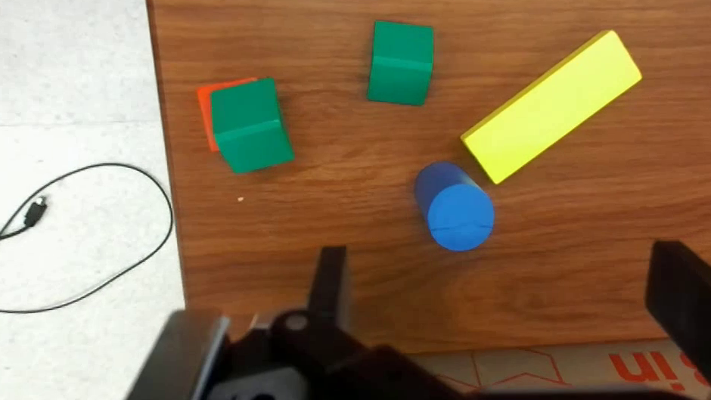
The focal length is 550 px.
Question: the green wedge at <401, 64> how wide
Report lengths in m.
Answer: 0.030 metres

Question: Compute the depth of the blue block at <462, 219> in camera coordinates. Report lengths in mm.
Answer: 232 millimetres

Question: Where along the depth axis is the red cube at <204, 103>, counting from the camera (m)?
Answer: 0.259 metres

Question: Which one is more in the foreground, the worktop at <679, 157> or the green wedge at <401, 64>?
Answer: The green wedge

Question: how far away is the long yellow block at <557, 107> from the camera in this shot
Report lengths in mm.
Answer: 282 millimetres

